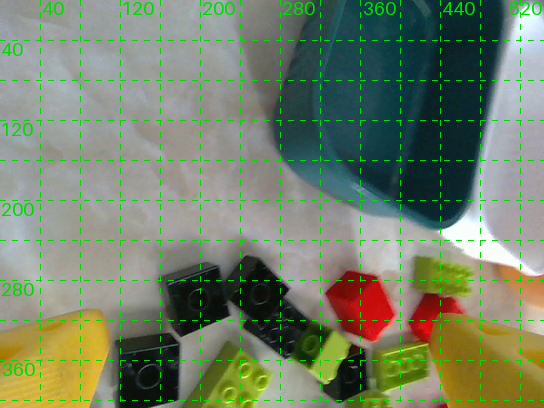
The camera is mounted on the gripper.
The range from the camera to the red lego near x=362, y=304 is 0.24 m.
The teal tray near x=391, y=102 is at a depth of 0.30 m.
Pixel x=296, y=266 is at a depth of 0.25 m.
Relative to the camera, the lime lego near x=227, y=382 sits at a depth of 0.20 m.
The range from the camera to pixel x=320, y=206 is 0.26 m.
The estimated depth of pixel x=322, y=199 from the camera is 0.26 m.
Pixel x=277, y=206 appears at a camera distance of 0.24 m.
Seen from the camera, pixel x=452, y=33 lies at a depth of 0.31 m.
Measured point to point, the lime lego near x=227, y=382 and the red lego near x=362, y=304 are 0.11 m apart.
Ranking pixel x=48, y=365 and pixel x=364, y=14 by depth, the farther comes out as pixel x=364, y=14.
